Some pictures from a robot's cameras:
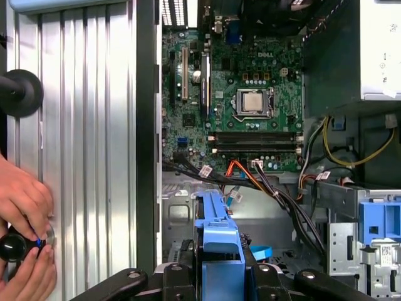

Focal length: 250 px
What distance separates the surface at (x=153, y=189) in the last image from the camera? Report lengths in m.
Roughly 0.265 m from the viewpoint.
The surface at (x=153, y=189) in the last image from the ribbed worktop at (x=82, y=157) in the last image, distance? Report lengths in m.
roughly 0.236 m
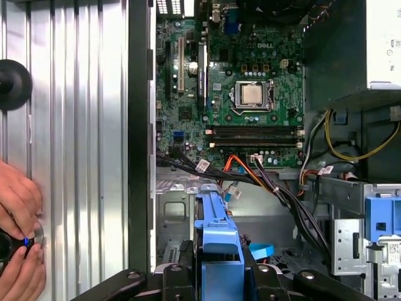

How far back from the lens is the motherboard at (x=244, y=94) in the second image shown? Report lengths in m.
I'd say 0.403 m.
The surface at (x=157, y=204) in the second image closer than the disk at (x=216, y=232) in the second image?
No.
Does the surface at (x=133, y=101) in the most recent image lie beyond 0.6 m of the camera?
No.
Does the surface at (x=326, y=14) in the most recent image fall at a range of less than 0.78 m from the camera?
Yes.
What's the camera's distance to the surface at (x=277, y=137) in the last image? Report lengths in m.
I'd estimate 0.406 m.
